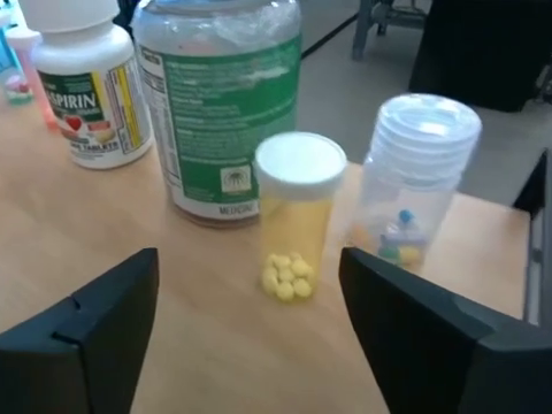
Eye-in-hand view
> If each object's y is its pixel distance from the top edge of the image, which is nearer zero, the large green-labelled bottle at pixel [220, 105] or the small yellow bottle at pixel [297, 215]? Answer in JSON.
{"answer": "the large green-labelled bottle"}
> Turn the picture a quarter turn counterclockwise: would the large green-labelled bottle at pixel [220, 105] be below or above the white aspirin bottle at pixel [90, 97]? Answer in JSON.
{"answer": "above"}
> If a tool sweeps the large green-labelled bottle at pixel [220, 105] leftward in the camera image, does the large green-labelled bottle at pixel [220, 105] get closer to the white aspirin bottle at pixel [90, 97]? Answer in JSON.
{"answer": "yes"}
